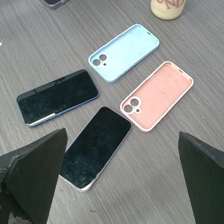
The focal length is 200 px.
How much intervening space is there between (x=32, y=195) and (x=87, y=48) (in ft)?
1.268

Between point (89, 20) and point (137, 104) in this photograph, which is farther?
point (89, 20)

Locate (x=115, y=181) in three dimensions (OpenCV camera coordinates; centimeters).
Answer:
(0.6, 11.7, 34.1)

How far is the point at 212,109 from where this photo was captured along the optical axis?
38.2 cm

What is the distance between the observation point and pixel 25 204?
9.5cm

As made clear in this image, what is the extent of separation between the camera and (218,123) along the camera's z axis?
37.2 cm

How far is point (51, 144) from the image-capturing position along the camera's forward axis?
0.410ft

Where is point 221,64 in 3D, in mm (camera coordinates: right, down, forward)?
(238, -102, 419)

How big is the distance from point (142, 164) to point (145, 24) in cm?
31.7

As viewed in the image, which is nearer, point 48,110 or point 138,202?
point 138,202

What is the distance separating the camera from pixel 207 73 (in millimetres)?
412

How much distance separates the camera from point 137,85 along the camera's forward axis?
15.99 inches

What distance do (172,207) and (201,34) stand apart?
374mm

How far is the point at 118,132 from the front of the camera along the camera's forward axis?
14.37 inches

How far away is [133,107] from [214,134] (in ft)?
0.526

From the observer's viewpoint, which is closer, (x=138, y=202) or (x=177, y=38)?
(x=138, y=202)

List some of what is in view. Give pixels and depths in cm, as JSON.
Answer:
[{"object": "empty blue case", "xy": [124, 52], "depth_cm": 43.3}, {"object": "empty pink case", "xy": [157, 96], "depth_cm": 39.3}]

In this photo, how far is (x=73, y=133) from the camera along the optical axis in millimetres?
374
